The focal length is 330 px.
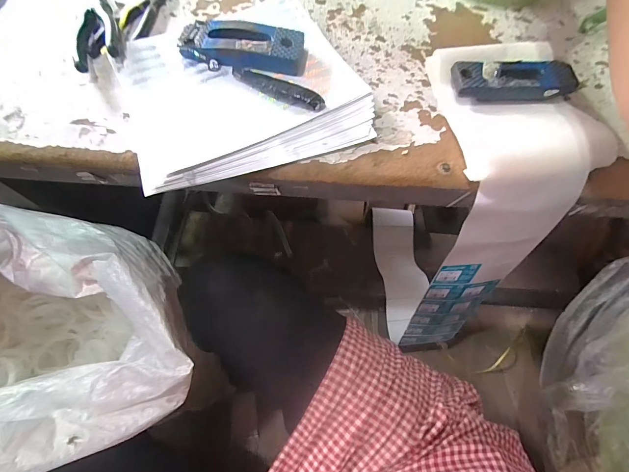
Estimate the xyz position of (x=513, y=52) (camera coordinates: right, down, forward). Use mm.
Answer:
(236, -218, 390)

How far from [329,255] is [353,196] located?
0.54m

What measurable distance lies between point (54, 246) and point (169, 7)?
342mm

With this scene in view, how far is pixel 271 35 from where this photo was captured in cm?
37.3

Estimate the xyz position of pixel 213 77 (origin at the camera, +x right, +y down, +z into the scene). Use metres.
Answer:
(-0.115, -0.179, 0.373)

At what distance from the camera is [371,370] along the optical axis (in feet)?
1.24

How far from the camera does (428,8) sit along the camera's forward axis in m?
0.45

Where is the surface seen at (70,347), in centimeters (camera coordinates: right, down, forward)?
(-37.4, 17.1, 50.4)

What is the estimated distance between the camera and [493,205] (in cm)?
34.9

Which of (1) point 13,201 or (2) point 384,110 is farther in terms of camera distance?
(1) point 13,201

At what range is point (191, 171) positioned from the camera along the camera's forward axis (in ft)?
1.04

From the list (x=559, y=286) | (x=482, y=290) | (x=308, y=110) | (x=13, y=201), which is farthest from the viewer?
(x=559, y=286)

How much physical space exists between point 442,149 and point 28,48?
499mm

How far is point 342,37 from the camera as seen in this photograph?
425 mm

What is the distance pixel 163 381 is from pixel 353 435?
9.07 inches

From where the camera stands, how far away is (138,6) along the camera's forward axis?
1.396 ft

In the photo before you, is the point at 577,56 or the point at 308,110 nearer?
the point at 308,110

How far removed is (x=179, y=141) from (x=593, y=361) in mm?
681

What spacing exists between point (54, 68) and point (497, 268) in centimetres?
61.4

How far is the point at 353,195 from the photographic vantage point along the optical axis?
0.38 m

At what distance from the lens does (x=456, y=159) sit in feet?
1.14

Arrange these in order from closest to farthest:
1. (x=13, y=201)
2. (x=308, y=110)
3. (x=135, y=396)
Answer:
(x=308, y=110)
(x=135, y=396)
(x=13, y=201)

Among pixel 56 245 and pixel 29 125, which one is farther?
pixel 56 245
